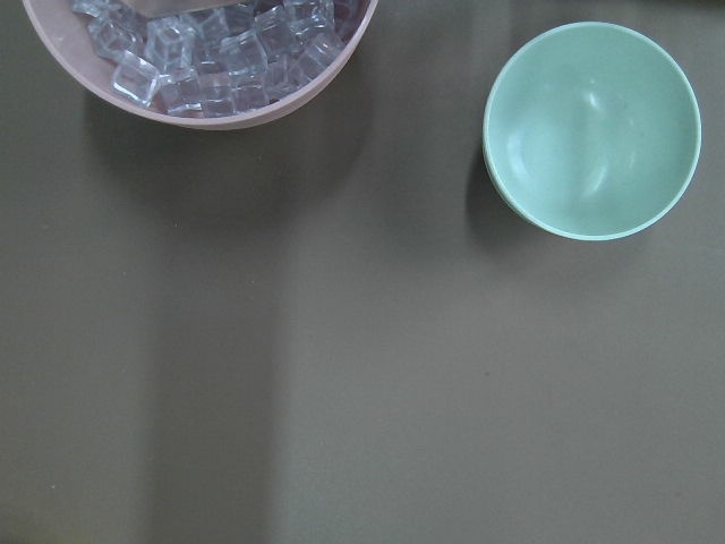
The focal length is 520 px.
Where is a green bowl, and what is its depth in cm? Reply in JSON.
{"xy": [591, 130], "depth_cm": 36.9}
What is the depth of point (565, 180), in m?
0.370
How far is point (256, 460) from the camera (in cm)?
36.9
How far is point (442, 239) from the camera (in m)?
0.374
